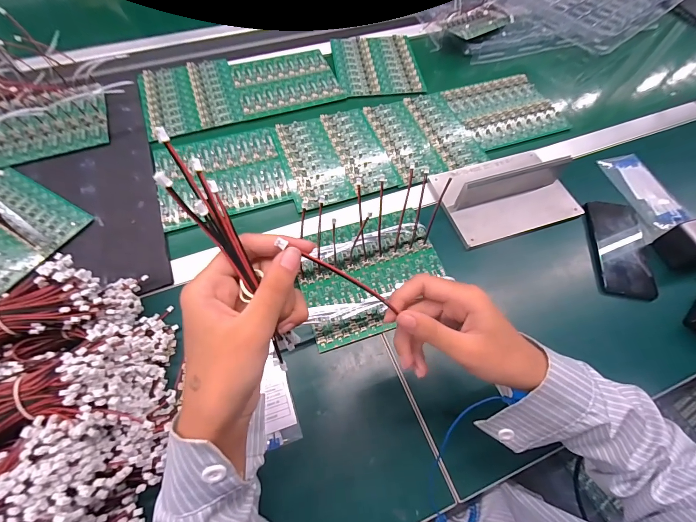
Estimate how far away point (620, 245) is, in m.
0.459
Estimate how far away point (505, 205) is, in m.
0.466
